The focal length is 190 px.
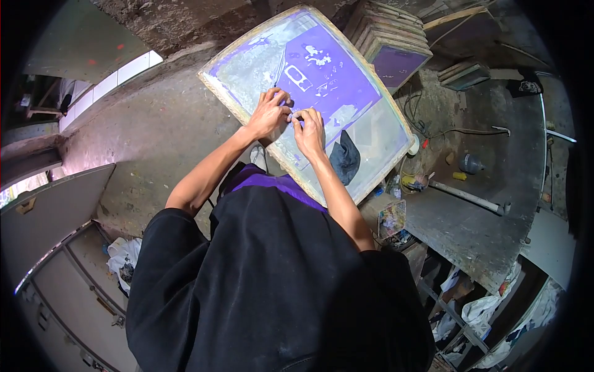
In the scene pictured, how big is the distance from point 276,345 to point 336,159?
1.694ft

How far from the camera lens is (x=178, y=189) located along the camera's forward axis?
1.080 ft

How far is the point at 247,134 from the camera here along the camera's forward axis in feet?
1.399

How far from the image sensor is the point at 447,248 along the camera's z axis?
88.3 cm

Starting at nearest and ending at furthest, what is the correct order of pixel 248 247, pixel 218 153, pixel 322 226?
pixel 248 247
pixel 322 226
pixel 218 153

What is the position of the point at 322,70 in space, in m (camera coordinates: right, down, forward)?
(0.097, -0.361, 0.482)

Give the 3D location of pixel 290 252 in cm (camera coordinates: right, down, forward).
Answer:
(0.1, 8.0, 24.1)

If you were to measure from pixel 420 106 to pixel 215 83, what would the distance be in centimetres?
195.9

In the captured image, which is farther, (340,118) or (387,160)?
(387,160)

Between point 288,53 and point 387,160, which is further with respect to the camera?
point 387,160

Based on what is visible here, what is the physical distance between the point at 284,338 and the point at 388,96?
70.3 centimetres

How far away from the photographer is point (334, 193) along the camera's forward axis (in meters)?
0.437

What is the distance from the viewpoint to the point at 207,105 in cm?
111.0

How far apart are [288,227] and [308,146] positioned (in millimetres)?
240

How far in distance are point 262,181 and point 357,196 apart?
32.4cm

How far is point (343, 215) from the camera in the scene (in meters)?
0.420

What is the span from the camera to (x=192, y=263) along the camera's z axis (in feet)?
0.663

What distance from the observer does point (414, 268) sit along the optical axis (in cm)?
188.4

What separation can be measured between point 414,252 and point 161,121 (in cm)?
271.1

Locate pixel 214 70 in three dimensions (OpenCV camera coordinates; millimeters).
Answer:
(-214, -340, 427)

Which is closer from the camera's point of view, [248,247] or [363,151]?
[248,247]

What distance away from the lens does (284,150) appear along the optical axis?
530 mm

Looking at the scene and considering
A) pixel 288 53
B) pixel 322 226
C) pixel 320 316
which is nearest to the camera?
pixel 320 316
